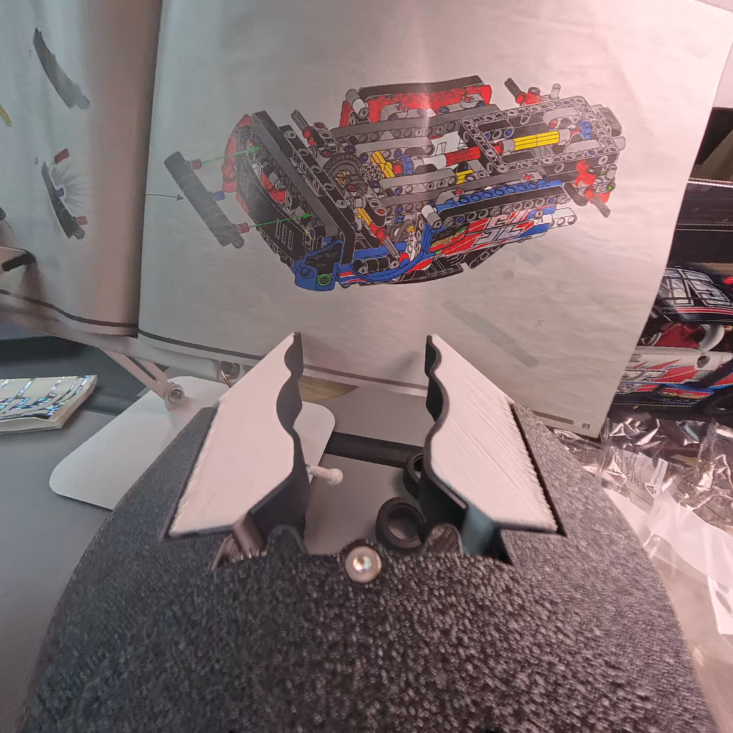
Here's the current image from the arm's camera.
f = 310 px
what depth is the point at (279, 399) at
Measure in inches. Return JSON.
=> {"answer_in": 3.7}
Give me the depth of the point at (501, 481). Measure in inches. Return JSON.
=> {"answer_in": 2.7}
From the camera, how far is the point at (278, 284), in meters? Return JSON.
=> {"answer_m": 0.148}
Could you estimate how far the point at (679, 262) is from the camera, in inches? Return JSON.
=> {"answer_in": 9.3}
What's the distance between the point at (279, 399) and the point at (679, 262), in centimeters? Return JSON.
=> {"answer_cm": 31.5}
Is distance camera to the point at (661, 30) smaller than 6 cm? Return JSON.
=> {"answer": false}
